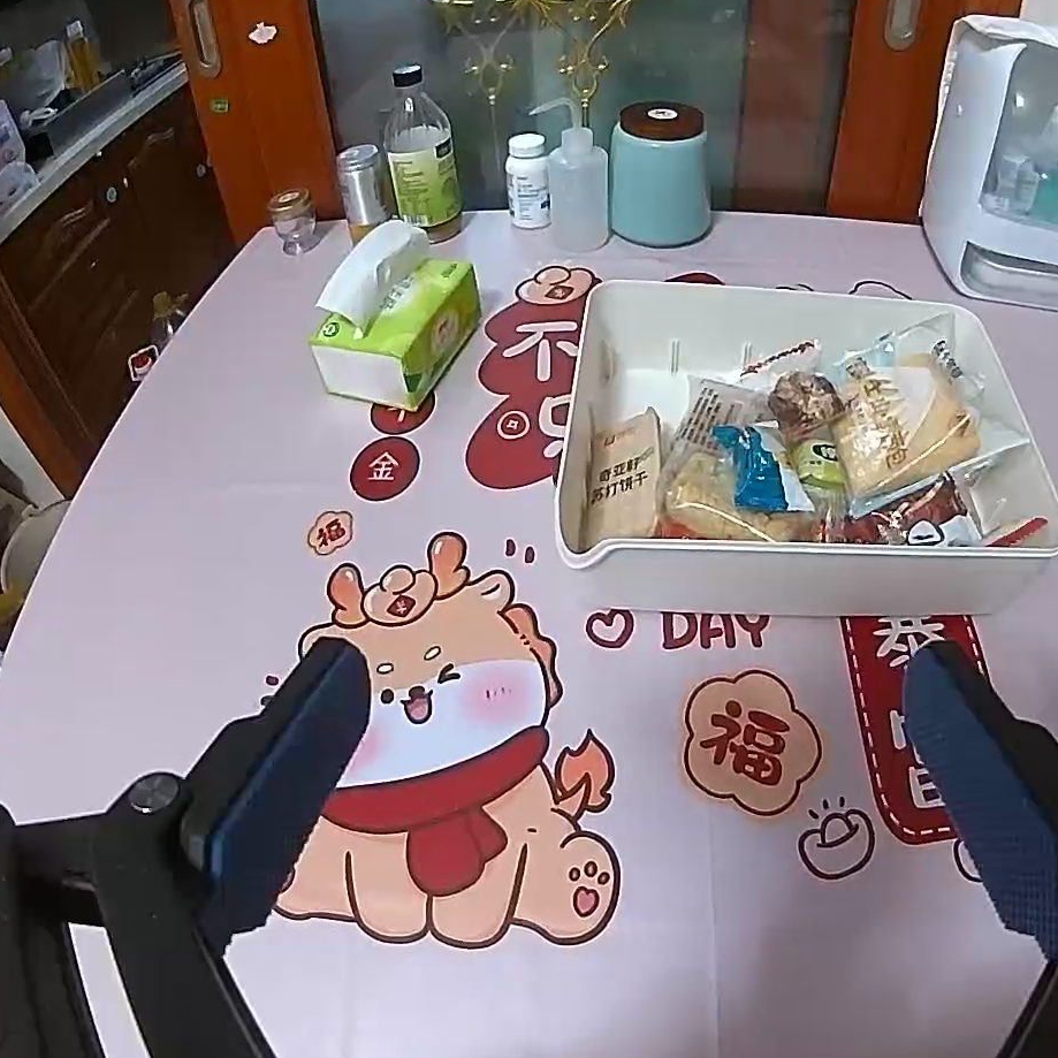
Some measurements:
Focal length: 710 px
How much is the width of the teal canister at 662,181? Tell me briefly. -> I'd say 0.10 m.
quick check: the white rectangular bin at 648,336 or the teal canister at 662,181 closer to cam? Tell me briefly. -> Closer: the white rectangular bin
